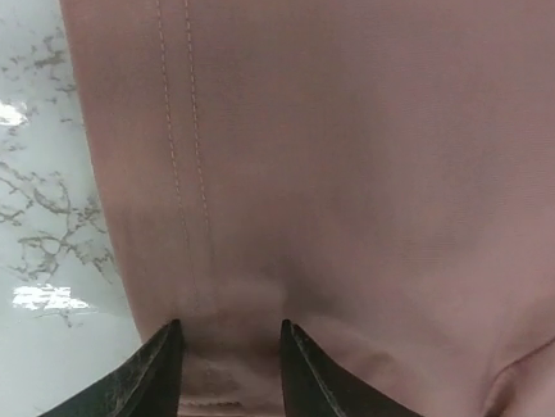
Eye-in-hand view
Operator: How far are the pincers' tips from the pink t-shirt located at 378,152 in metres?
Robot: 0.067 meters in a straight line.
